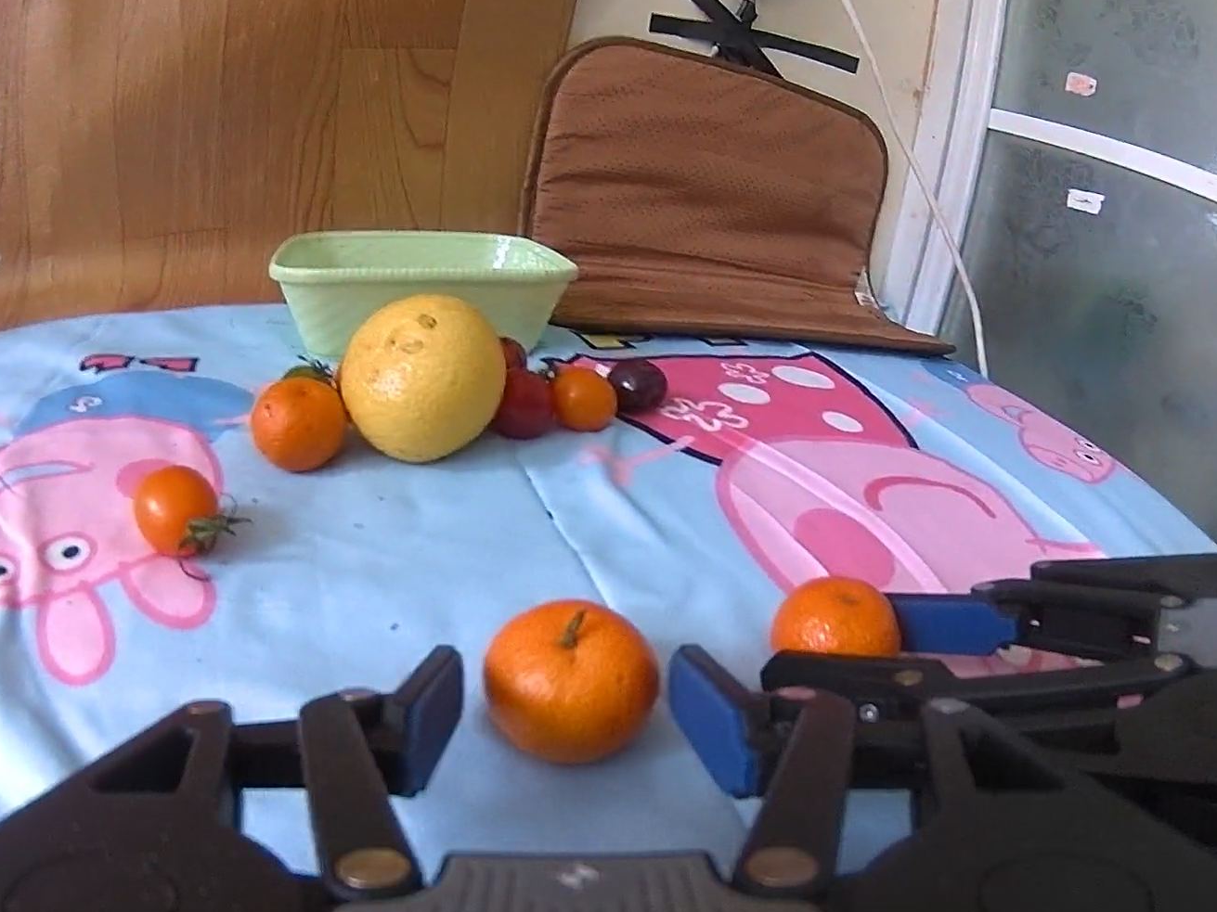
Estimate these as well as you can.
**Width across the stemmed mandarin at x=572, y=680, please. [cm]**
3.8

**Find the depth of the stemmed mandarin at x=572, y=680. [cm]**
14.1

